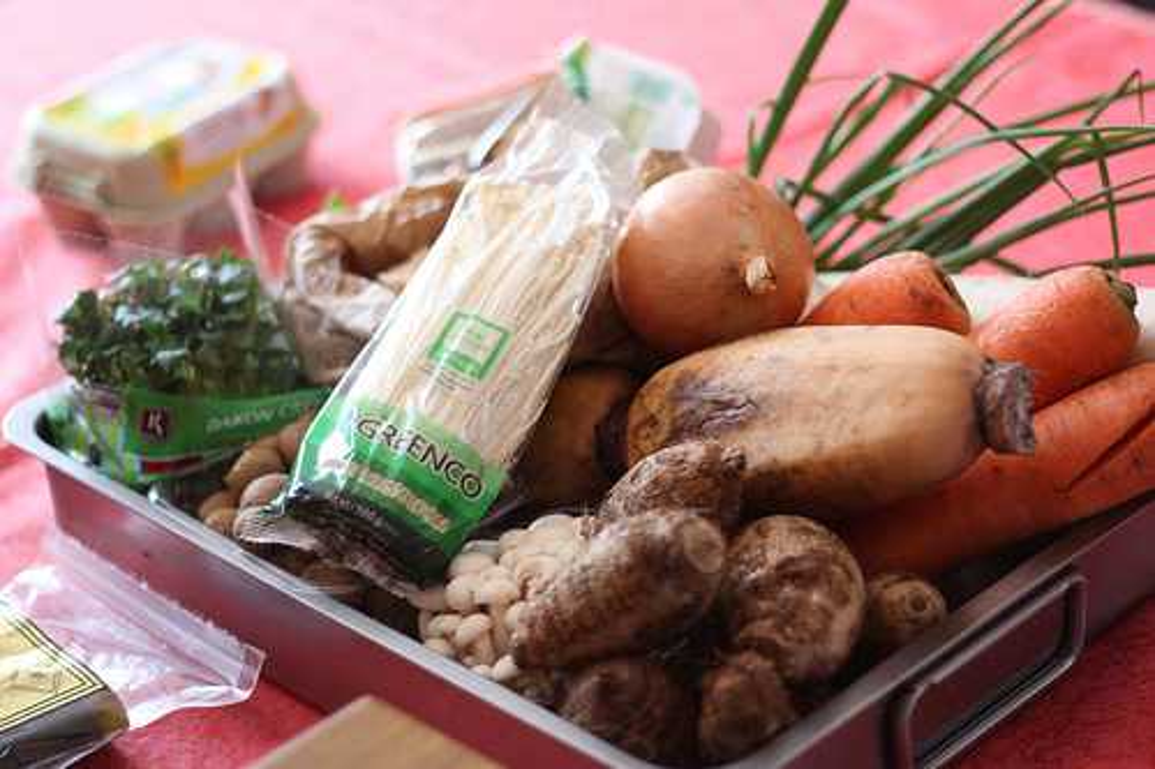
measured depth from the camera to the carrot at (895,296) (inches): 44.7
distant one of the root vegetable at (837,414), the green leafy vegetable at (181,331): green leafy vegetable
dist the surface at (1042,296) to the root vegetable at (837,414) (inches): 4.7
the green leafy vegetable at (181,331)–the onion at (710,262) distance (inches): 9.8
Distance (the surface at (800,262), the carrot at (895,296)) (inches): 1.8
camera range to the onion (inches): 44.9
